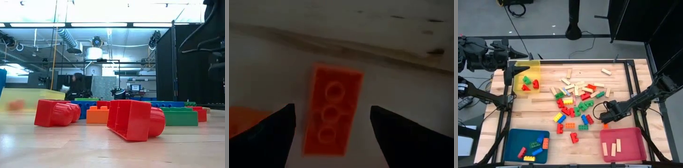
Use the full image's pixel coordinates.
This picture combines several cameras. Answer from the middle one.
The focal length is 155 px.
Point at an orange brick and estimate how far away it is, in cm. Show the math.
Pixel: (332, 110)
Edges: (309, 109), (354, 115)
Size in the image = sqrt((354 - 309)**2 + (115 - 109)**2) = 45 px
True size ~ 3.1 cm
Distance from the camera = focal length * true size / size in the image = 155 * 3.1 / 45 = 10.7 cm
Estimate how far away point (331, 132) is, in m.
0.107
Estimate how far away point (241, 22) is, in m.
0.102
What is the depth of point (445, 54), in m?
0.129
